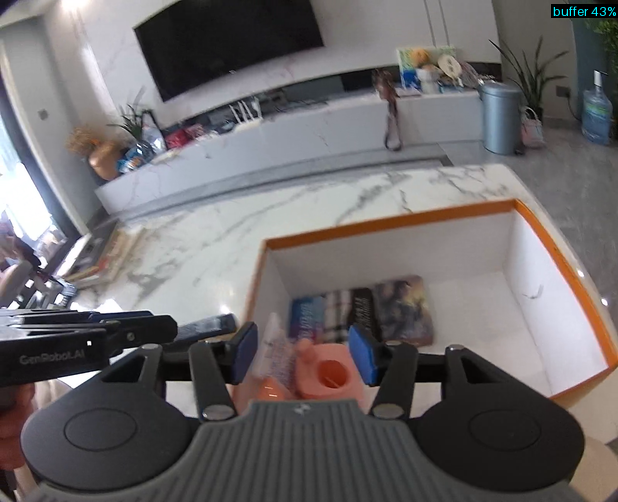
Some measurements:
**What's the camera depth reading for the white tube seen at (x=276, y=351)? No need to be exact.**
23cm

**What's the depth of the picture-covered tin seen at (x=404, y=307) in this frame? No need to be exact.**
31cm

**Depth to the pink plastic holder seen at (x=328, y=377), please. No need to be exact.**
24cm

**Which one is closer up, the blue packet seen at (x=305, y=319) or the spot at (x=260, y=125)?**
The blue packet seen at (x=305, y=319)

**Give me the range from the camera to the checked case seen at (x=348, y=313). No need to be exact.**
33cm

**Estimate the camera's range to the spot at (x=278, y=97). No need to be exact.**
174cm

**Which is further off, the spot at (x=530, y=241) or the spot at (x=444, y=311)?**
The spot at (x=444, y=311)

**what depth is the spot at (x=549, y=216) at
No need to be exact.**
37cm

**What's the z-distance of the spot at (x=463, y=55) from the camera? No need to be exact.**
131cm

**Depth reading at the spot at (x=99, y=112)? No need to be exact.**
184cm

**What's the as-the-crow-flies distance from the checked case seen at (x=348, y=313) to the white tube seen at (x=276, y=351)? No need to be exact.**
13cm

